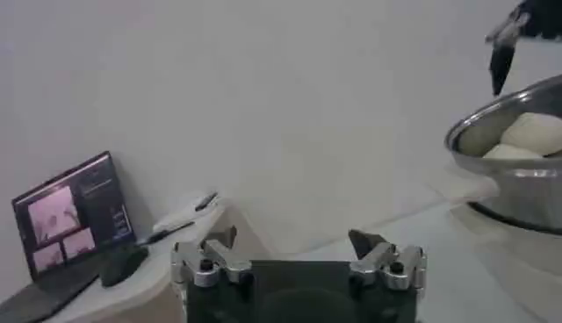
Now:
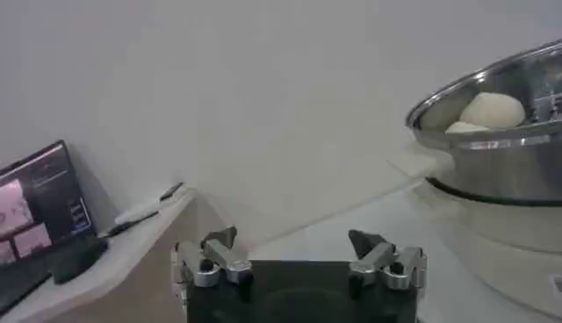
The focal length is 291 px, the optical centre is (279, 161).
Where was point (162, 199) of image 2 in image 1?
[196, 209]
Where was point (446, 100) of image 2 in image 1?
[486, 120]
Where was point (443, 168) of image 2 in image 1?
[487, 193]
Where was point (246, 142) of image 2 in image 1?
[279, 156]
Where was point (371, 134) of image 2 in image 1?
[405, 151]
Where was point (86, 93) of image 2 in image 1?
[131, 108]
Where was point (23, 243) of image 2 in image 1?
[70, 245]
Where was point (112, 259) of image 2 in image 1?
[153, 265]
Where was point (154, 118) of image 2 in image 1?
[192, 131]
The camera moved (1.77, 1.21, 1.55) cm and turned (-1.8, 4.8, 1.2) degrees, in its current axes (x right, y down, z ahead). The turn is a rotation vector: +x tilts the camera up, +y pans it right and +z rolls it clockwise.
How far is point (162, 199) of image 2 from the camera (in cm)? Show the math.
Same point in image 1: (196, 209)
Lens distortion: small
Without the rotation = (196, 209) rotated by (1.8, -4.8, -1.2) degrees = (170, 203)
Parallax in x = 170 - 162 = 8 px, too small to triangulate
Depth ≈ 66.0 cm
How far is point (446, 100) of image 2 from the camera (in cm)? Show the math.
Same point in image 1: (486, 120)
Lens distortion: small
Without the rotation = (486, 120) rotated by (1.8, -4.8, -1.2) degrees = (451, 109)
Parallax in y = 109 - 100 = 9 px, too small to triangulate
Depth ≈ 43.7 cm
